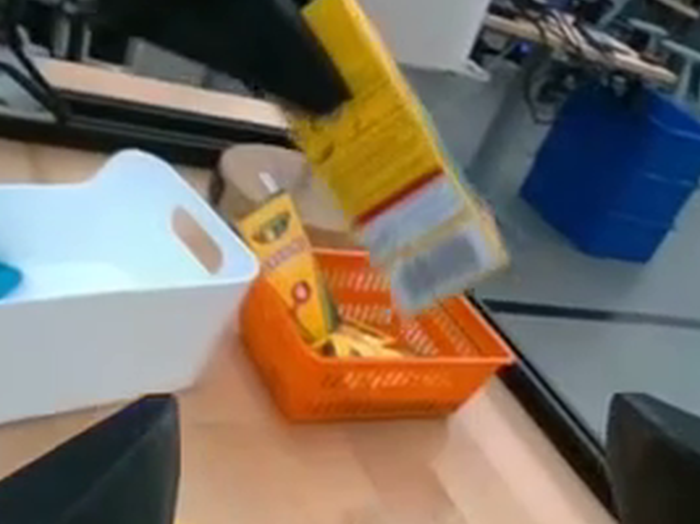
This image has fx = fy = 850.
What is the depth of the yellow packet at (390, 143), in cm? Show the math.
Physical size ≈ 3.8 cm
Opposite edges: (325, 184), (428, 121)
Size in the image = √((428 - 325)² + (184 - 121)²) = 121 px
Distance = focal length × physical size / size in the image = 850 × 3.8 / 121 = 26.7 cm
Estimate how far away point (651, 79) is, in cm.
313.7
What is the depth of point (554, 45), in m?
2.761
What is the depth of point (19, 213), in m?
0.489
